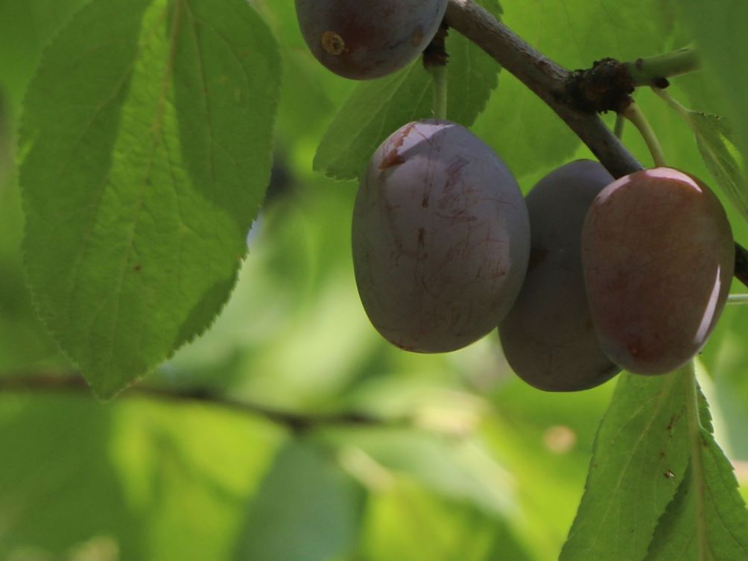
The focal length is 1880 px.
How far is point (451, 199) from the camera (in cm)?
29.5
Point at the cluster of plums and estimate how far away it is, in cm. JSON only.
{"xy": [468, 201], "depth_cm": 29.6}
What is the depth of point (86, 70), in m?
0.355
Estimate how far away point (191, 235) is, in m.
0.348
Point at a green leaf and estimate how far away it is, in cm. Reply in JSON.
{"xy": [145, 158], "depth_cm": 35.0}
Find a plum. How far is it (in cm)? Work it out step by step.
Pixel: (438, 238)
Endpoints: (438, 120), (438, 350)
Size in pixels = 350 - 120 = 230 px
True size ≈ 3.6 cm
Distance = focal length * true size / size in pixels = 1880 * 3.6 / 230 = 29.4 cm
